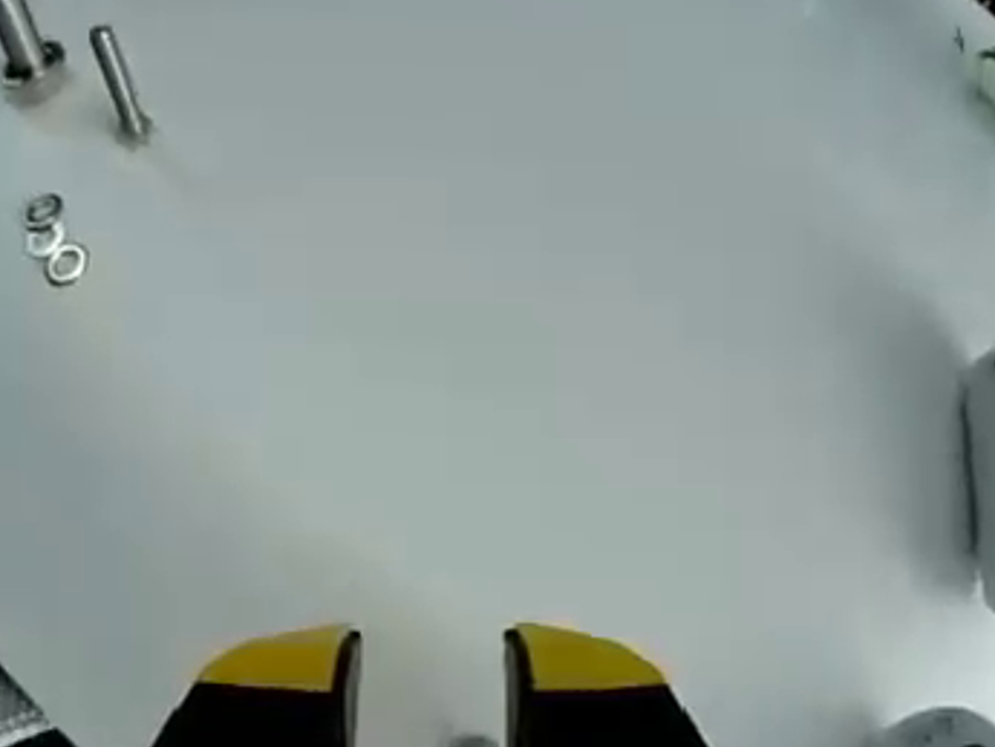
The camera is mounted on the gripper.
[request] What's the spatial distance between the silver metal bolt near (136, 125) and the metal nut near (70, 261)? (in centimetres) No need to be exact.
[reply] 7 cm
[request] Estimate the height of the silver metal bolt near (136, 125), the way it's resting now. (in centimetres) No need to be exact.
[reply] 5 cm
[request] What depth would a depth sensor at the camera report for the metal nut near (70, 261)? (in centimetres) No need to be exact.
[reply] 21 cm
